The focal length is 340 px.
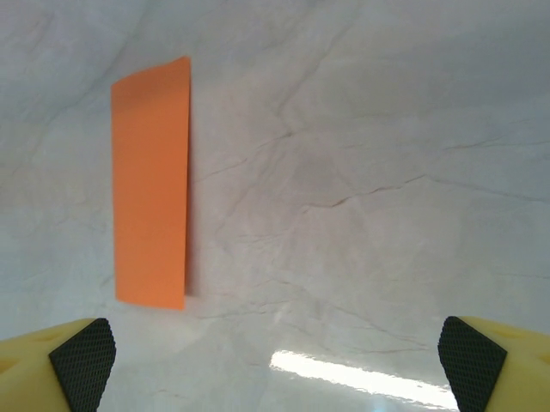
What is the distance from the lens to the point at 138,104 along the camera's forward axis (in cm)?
29.1

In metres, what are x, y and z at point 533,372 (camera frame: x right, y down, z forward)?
(0.048, 0.030, 0.062)

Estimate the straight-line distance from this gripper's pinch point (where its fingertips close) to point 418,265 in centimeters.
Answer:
10.5

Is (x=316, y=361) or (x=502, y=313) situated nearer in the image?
(x=502, y=313)

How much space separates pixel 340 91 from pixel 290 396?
184mm

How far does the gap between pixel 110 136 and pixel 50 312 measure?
20.9cm

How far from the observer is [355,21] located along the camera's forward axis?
7.44 inches

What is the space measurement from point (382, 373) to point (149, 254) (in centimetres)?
19.4

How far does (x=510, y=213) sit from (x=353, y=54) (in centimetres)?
11.4

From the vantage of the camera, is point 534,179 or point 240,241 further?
point 240,241

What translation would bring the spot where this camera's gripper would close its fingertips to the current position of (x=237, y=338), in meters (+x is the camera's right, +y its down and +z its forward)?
(-0.024, 0.054, 0.135)

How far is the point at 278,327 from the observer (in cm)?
21.1

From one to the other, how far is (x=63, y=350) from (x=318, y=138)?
0.534 ft

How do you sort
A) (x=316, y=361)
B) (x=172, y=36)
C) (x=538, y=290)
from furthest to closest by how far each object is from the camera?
(x=172, y=36) > (x=316, y=361) > (x=538, y=290)

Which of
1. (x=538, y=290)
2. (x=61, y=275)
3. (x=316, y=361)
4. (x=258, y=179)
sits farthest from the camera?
(x=61, y=275)

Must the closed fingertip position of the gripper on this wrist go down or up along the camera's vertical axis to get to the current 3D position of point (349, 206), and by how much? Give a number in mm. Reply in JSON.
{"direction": "up", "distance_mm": 36}

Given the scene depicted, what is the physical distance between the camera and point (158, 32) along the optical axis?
0.280m

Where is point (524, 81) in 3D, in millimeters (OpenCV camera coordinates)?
(112, -55, 147)

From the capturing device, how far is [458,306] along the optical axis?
0.519ft

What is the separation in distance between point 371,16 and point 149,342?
28.1 cm

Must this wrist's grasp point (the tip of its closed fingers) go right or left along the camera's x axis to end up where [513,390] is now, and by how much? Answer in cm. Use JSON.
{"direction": "right", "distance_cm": 4.6}

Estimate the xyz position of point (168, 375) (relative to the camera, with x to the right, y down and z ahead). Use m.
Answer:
(-0.080, 0.132, 0.262)

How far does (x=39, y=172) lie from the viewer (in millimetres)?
386

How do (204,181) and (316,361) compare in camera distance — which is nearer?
(316,361)

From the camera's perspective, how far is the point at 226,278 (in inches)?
9.23

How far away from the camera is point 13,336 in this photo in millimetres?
421

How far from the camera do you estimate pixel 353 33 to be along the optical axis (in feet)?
0.622
